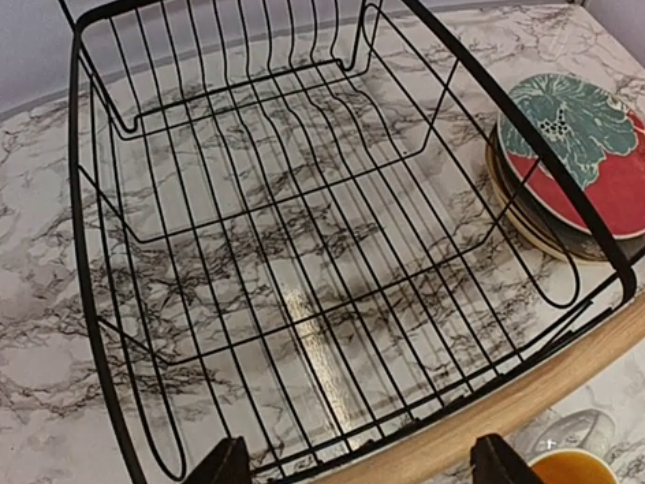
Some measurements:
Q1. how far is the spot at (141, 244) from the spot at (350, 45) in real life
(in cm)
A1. ~36.9 centimetres

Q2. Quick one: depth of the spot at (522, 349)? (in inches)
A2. ~13.8 inches

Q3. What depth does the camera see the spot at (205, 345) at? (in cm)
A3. ~37.9 centimetres

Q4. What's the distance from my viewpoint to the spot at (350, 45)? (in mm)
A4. ~575 millimetres

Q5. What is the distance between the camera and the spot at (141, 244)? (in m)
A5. ~0.423 metres

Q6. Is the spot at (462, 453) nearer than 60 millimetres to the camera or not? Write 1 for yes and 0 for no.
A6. 0

